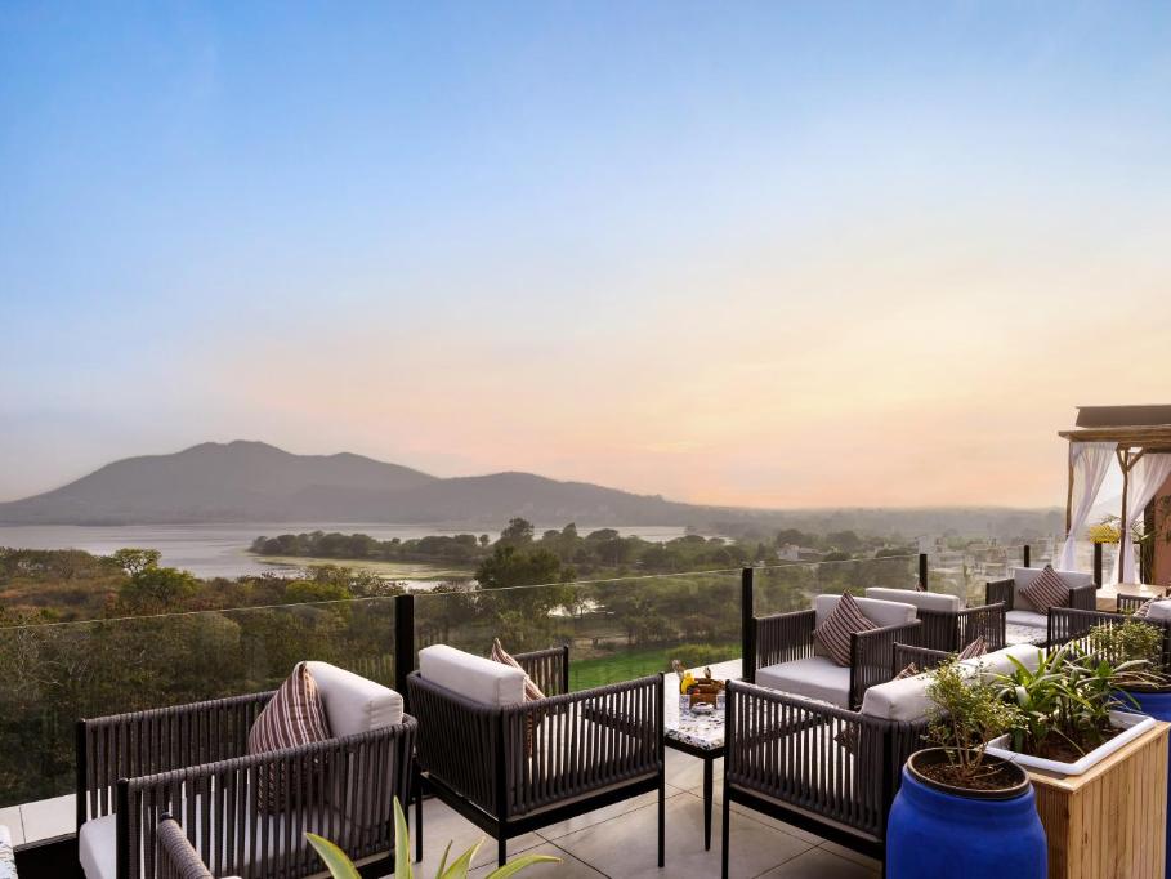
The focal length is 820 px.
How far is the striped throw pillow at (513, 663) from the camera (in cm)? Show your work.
Edges: (493, 641), (542, 699)
True span ≈ 35.9 cm
Span in pixels = √((542 - 493)² + (699 - 641)²) = 76 px
Depth = focal length · true span / span in pixels = 820 · 35.9 / 76 = 387.3 cm
